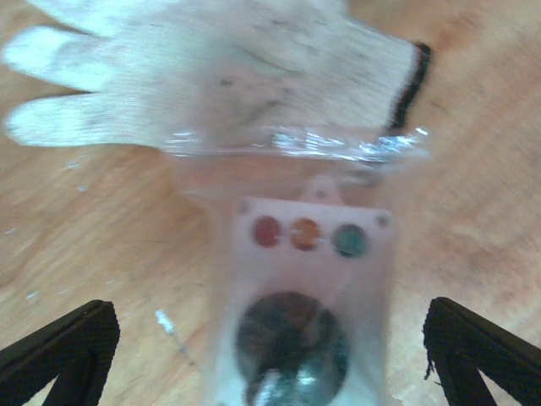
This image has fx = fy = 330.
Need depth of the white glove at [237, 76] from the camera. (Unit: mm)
about 154 mm
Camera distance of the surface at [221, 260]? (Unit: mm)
about 159 mm
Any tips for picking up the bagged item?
Grip it by the solid body inside rather than the loose plastic, which could slip or tear.
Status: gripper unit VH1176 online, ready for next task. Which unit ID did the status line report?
The status line reported unit VH1176.
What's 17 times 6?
17 times 6 is 102.
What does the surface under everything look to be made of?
It looks like wood, with a light brown grain.
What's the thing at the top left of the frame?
It's a whitish knit work glove with a dark cuff edge.
